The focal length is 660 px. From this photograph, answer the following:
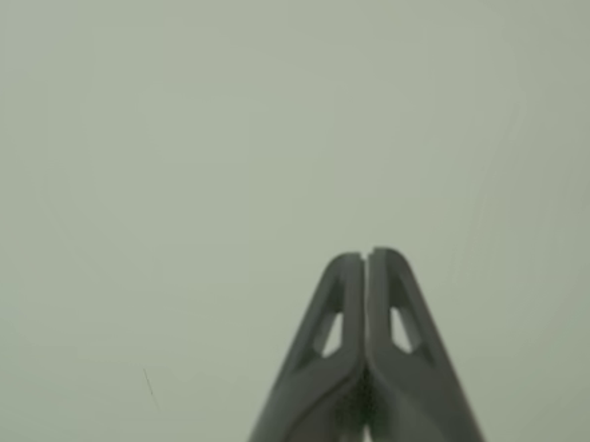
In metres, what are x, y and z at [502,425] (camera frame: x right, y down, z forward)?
(0.296, 0.291, 0.904)

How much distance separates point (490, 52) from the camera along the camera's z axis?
2.283ft

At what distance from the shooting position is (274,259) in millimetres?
822

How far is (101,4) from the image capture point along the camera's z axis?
71.0 centimetres

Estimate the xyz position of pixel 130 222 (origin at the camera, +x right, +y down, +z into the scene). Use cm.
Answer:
(-19.5, 0.3, 81.3)

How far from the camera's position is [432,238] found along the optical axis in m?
0.793

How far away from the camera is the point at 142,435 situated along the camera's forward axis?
953 mm

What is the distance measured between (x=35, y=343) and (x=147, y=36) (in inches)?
17.45

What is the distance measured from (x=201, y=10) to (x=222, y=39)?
0.112ft

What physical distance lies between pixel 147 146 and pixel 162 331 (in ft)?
0.822

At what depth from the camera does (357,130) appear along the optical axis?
747 millimetres

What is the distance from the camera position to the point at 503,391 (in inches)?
34.59

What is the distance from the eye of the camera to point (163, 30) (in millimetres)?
718

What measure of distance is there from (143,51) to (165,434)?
53.5cm

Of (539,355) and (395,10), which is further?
(539,355)

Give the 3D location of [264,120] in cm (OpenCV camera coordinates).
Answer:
(-3.2, -10.8, 75.1)

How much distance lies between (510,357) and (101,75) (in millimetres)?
603

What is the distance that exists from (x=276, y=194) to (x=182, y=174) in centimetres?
10.9

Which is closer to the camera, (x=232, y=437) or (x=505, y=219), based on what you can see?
(x=505, y=219)

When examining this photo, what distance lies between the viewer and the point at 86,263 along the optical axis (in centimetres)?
84.3

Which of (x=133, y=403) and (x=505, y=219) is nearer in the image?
(x=505, y=219)
